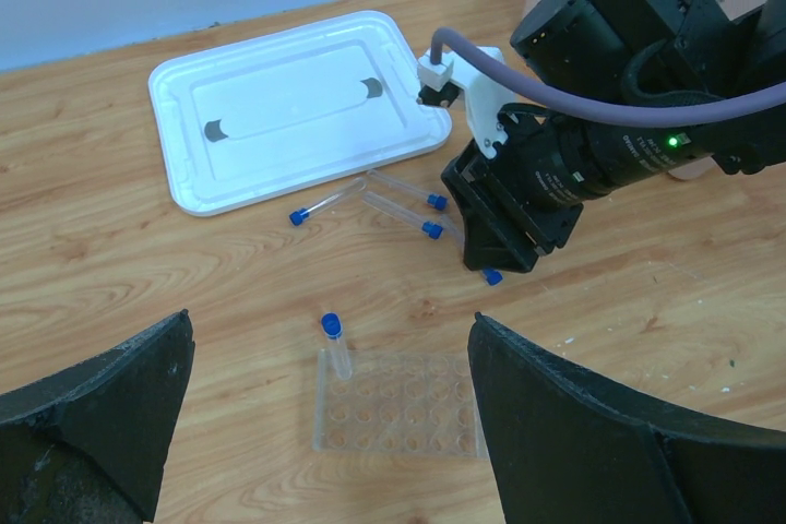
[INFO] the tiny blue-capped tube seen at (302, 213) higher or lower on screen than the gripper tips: higher
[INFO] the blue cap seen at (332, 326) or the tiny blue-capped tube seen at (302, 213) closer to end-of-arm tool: the blue cap
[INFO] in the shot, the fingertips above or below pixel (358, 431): above
